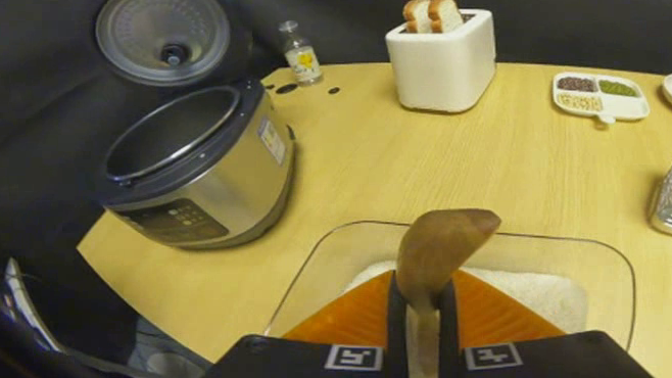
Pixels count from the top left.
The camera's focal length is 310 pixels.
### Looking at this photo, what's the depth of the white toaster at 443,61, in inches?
Maybe 14.4 inches.

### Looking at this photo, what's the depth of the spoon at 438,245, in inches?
Maybe 4.4 inches.

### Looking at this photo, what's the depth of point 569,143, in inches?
Maybe 12.0 inches.

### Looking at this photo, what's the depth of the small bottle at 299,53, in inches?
Maybe 23.8 inches.

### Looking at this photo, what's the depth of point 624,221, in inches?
Maybe 8.0 inches.

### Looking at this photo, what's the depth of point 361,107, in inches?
Maybe 19.8 inches.

